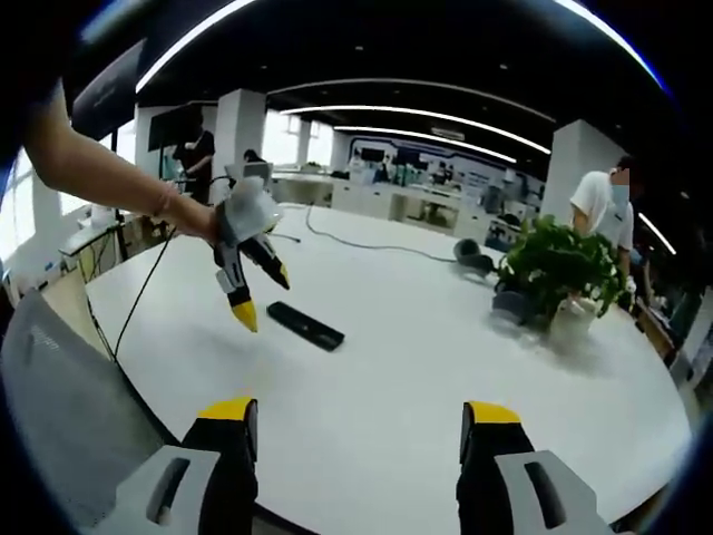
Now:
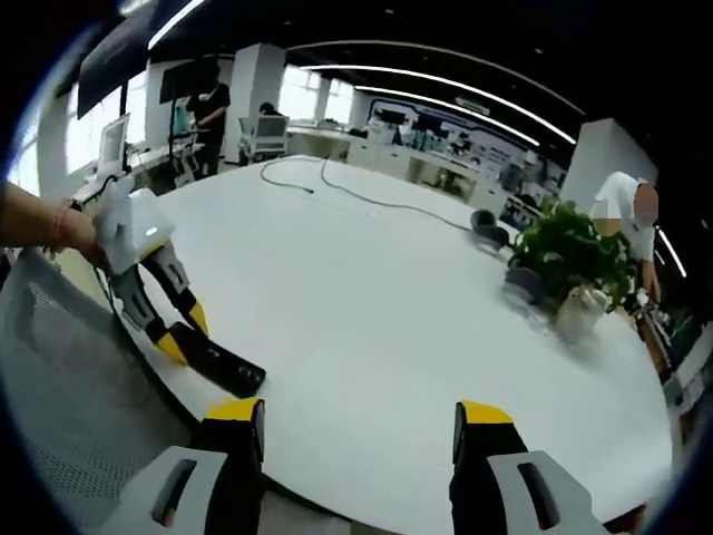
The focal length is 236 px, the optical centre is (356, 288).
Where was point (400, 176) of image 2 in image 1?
[383, 216]
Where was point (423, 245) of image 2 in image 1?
[410, 283]
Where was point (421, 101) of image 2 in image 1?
[398, 136]
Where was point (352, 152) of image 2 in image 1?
[336, 194]
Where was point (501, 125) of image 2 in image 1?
[478, 148]
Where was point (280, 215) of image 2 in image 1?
hidden
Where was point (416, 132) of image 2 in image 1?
[396, 167]
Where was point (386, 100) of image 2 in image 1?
[364, 139]
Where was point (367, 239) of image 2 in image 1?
[354, 284]
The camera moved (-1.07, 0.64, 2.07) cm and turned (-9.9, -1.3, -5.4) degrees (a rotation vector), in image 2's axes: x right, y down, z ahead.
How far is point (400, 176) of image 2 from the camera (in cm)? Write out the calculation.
Same point in image 1: (383, 216)
Lens distortion: too large to triangulate
Estimated depth ≈ 243.6 cm
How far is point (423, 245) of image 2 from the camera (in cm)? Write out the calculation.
Same point in image 1: (410, 283)
Lens distortion: small
Without the rotation = (410, 283) rotated by (9.9, 1.3, 5.4) degrees = (419, 247)
Disparity in x = 419 − 423 = -4 px, too small to triangulate
Estimated depth ≈ 54.7 cm
